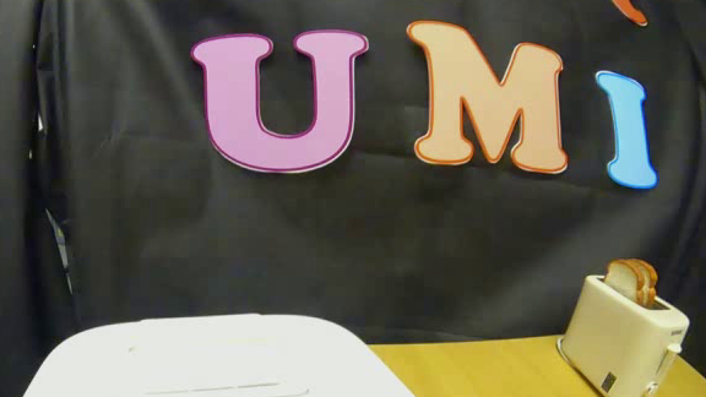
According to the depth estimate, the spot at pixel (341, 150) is 66.5 cm from the camera.
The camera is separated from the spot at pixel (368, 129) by 66.3 cm.
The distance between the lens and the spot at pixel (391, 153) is 67.1 cm.
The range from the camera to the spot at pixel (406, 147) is 66.9 cm.
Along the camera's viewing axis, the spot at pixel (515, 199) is 70.2 cm out.
